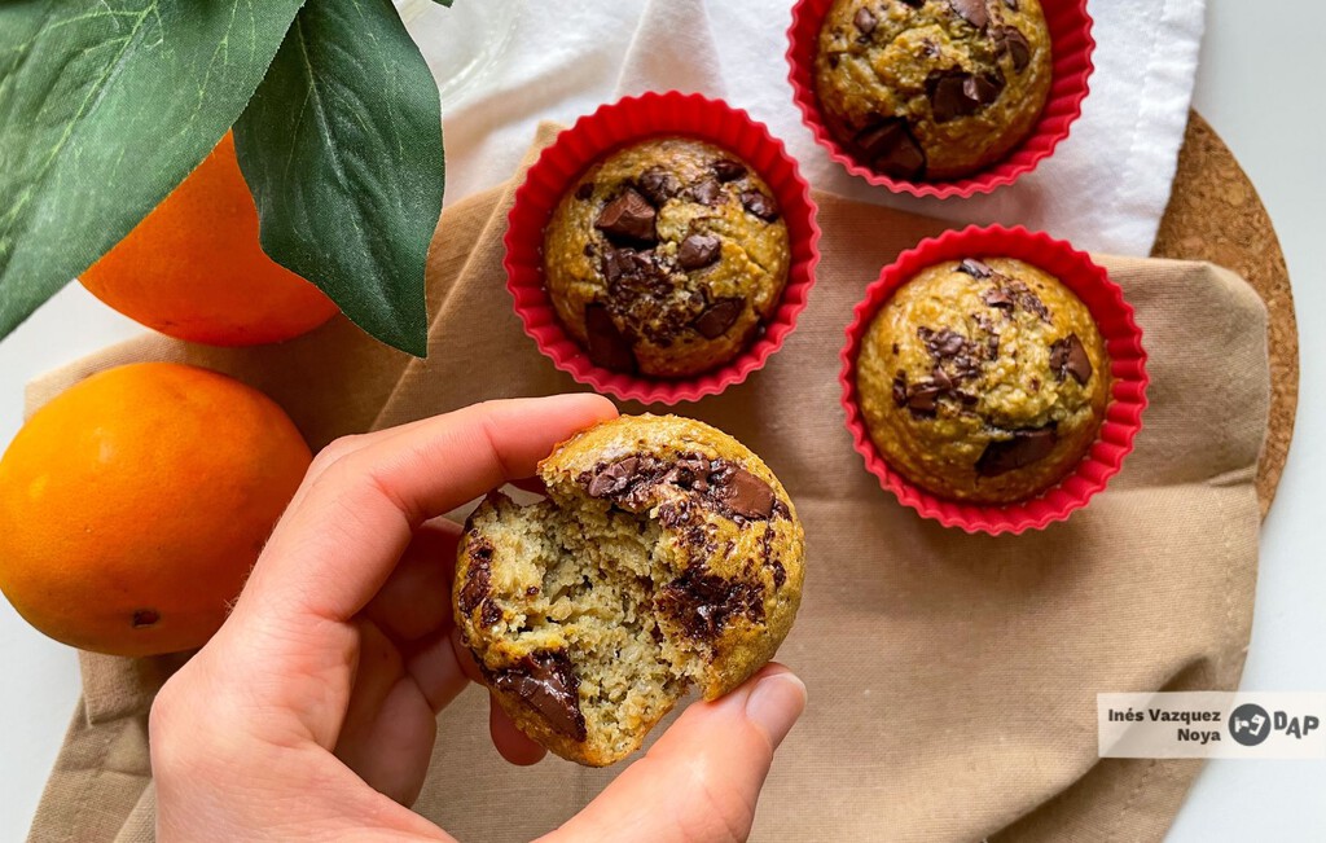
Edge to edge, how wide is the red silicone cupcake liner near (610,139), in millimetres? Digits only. 70
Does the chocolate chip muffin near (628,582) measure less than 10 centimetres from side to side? yes
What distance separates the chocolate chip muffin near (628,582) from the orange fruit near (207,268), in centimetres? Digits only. 10.9
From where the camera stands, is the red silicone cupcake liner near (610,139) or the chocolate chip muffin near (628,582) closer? chocolate chip muffin
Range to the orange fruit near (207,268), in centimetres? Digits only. 30.9
